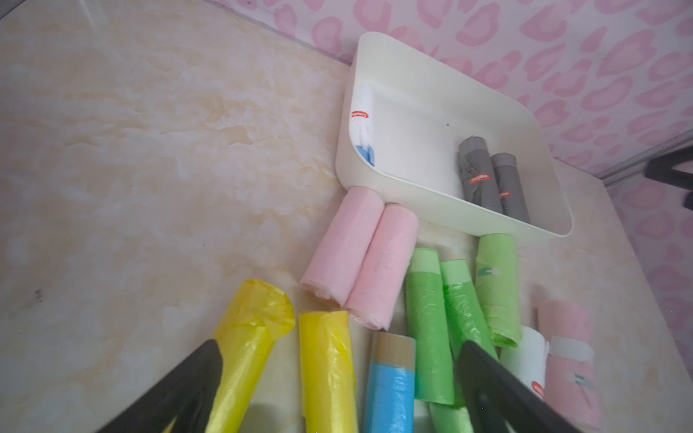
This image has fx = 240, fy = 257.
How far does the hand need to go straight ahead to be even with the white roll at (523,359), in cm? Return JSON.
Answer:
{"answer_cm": 11.5}
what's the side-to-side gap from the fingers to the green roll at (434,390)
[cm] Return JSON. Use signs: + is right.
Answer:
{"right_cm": 9.0}
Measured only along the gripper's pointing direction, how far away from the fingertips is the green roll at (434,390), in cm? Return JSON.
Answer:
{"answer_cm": 7.2}
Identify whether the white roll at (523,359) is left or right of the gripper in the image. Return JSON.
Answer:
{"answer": "right"}
